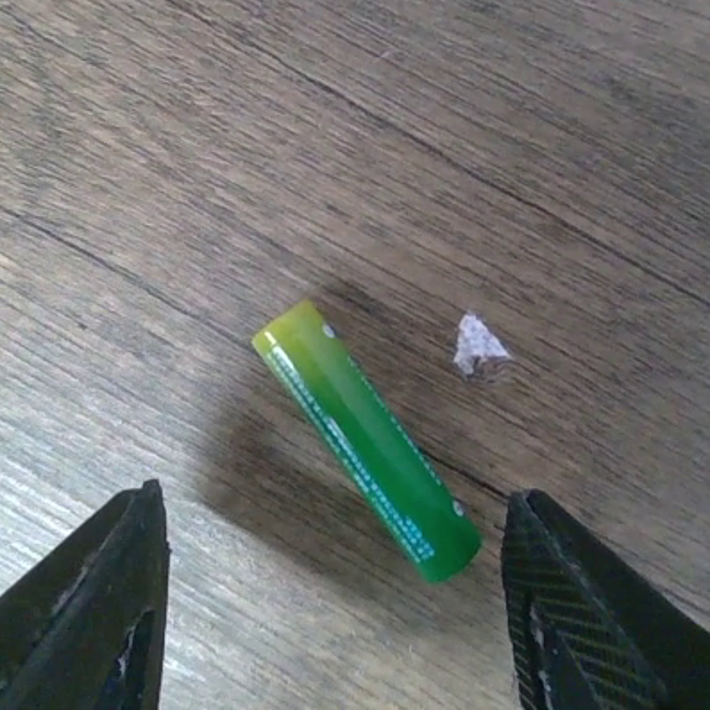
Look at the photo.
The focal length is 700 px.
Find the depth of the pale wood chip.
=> ~4.0 inches
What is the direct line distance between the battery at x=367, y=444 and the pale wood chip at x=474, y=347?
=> ~0.8 inches
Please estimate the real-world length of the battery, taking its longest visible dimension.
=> ~1.7 inches
